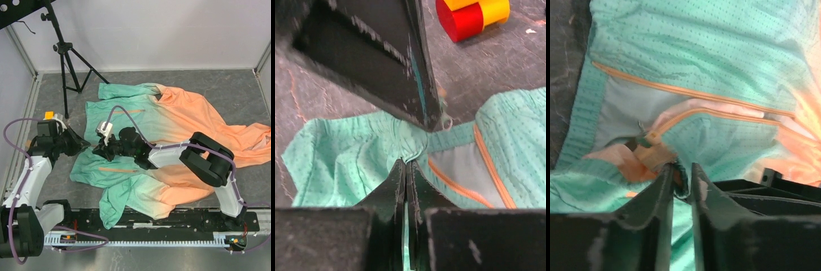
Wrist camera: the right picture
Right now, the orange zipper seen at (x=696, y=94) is 125 millimeters from the gripper tips.
